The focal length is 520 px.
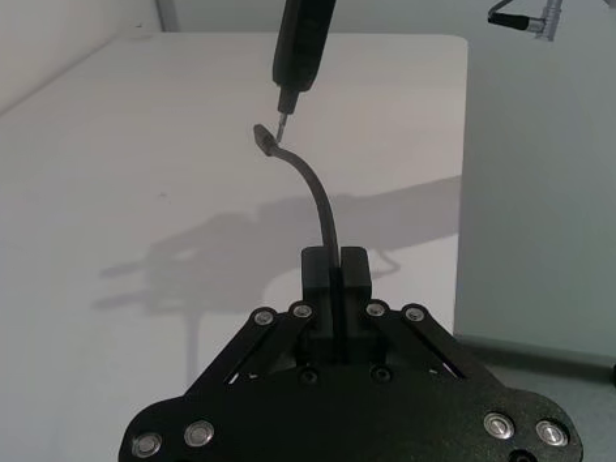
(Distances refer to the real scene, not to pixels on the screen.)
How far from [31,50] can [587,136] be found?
0.90 metres

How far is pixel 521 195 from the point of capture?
98.7 cm

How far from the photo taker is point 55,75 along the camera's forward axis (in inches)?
30.18

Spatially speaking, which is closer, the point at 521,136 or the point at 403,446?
the point at 403,446

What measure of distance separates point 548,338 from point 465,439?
1.21m

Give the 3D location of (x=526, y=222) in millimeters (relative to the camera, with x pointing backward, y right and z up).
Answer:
(-1022, 439, 17)

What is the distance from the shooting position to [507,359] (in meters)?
1.23

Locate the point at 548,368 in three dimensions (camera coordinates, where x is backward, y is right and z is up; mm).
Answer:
(-1212, 569, -324)

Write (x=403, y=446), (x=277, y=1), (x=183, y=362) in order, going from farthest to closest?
(x=277, y=1) → (x=183, y=362) → (x=403, y=446)

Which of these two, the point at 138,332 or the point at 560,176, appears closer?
the point at 138,332

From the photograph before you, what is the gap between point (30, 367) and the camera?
36.1cm

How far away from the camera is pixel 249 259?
1.426 ft

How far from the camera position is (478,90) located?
88.7cm

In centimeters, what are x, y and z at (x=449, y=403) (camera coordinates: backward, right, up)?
(-11.0, 3.0, -3.7)

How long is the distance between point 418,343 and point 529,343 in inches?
46.51

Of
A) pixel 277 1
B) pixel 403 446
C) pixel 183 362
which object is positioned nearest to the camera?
pixel 403 446

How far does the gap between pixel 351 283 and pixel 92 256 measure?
1.149ft

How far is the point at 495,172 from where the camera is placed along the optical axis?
0.98 m

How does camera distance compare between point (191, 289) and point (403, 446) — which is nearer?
point (403, 446)

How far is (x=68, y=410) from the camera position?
1.105ft

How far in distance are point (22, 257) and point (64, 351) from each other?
0.414 feet

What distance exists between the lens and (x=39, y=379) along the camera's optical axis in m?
0.35
